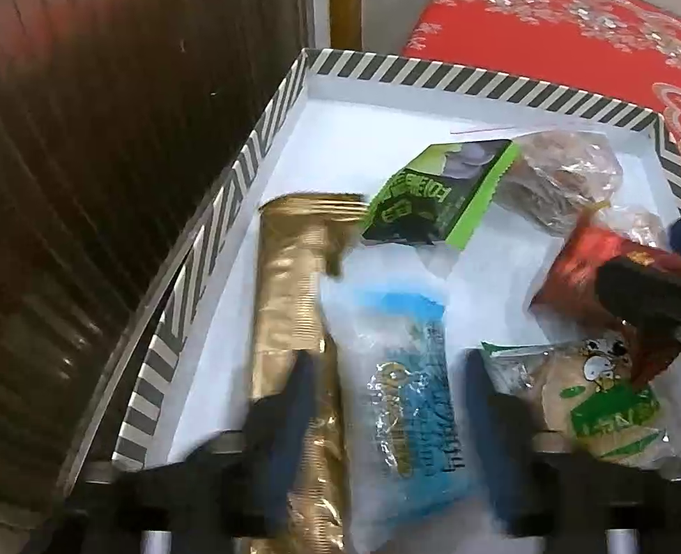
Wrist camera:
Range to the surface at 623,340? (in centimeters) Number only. 12.7
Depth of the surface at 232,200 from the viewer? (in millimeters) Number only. 172
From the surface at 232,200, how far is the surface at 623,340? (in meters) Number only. 0.161
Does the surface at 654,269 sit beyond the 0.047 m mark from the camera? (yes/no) yes
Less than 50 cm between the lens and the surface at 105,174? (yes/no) yes
